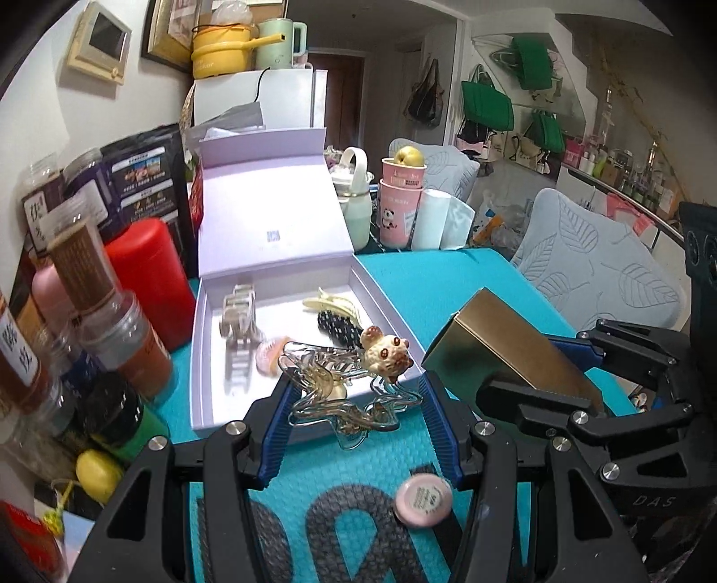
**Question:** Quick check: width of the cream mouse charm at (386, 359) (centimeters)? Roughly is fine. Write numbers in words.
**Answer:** two centimetres

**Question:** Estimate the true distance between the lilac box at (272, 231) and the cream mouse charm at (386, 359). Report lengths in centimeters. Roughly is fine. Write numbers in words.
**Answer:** thirty-three centimetres

